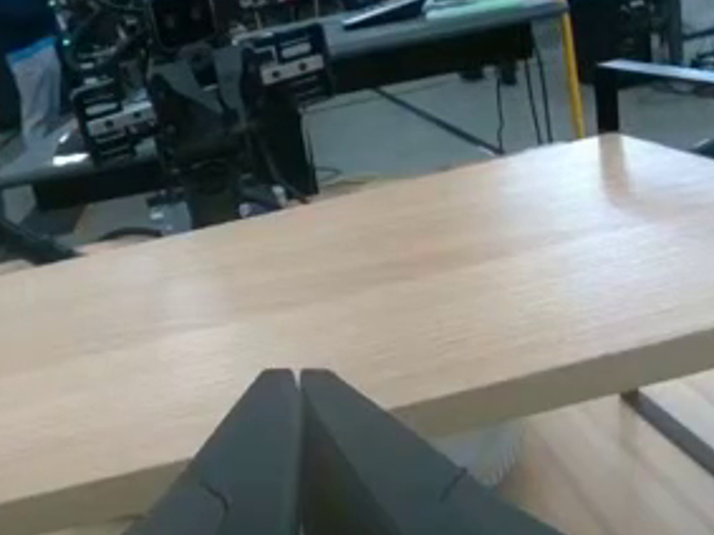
Question: Which is at less depth: pixel column 362, row 238 or pixel column 404, row 46?
Answer: pixel column 362, row 238

Question: Which is at less depth: pixel column 392, row 256 or pixel column 122, row 508?
Answer: pixel column 122, row 508

Question: Which is at less depth: pixel column 450, row 346 or pixel column 261, row 392?
Answer: pixel column 261, row 392

Question: Find the distance between pixel column 56, row 377 and pixel column 362, row 238. Give it in cm.
Answer: 13.1 centimeters

Question: Pixel column 404, row 46 to pixel column 261, row 392, how far (cm)?
Answer: 98.8 centimeters

Question: Let me know the depth of pixel column 56, row 377. Give it in cm.
Answer: 24.5 centimeters

Question: how far is it pixel column 450, row 346 to pixel column 122, row 508
Give it in cm.
Answer: 9.7 centimeters

